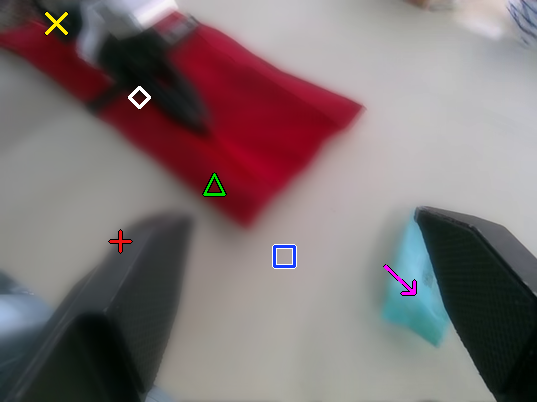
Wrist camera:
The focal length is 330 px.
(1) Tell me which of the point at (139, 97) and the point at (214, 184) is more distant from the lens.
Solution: the point at (139, 97)
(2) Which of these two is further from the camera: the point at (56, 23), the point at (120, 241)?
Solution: the point at (56, 23)
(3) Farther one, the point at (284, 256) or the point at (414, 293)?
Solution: the point at (284, 256)
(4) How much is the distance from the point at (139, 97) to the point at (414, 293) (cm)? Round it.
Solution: 28 cm
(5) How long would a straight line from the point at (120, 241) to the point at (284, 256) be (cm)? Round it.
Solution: 18 cm
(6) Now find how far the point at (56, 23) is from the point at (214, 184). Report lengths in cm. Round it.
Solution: 20 cm
